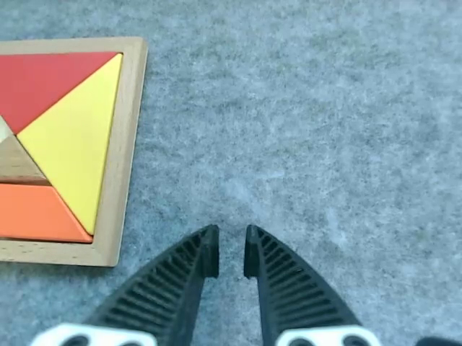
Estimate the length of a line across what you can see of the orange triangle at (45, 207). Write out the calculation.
Real size ≈ 2.5 cm
Opposite edges: (44, 240), (47, 186)
Size in the image = sqrt((47 - 44)^2 + (240 - 186)^2) = 54 px
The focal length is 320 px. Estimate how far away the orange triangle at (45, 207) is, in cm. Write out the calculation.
Distance = focal length * real size / size in the image = 320 * 2.5 / 54 = 14.8 cm
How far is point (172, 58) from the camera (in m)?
0.182
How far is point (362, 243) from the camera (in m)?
0.145
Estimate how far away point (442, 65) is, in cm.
16.5
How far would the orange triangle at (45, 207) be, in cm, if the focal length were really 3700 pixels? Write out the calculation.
Distance = focal length * real size / size in the image = 3700 * 2.5 / 54 = 171.3 cm
